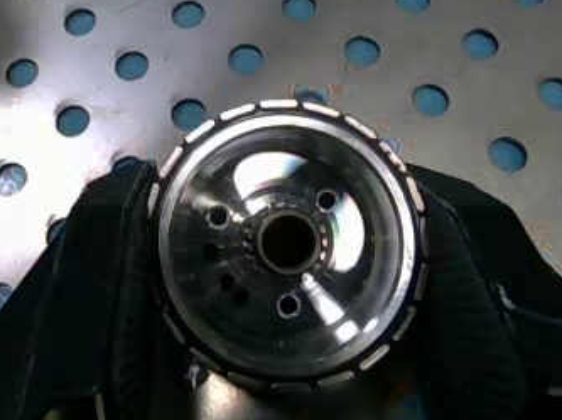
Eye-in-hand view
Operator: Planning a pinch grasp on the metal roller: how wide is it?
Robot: 3.4cm
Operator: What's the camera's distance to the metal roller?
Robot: 8.5cm
